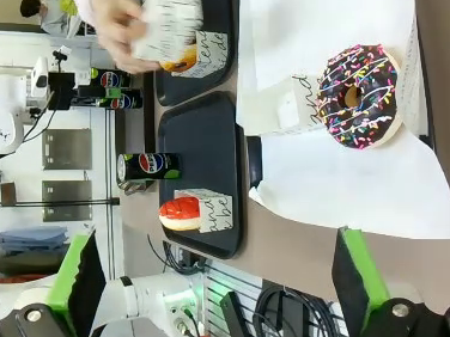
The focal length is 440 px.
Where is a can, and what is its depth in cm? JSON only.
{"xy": [144, 166], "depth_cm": 73.5}
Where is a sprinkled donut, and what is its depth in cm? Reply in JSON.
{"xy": [356, 95], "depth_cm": 35.2}
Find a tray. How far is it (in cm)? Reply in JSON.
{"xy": [199, 130], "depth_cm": 70.2}
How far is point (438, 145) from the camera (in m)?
0.317
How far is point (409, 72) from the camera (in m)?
0.302
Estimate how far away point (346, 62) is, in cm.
35.9
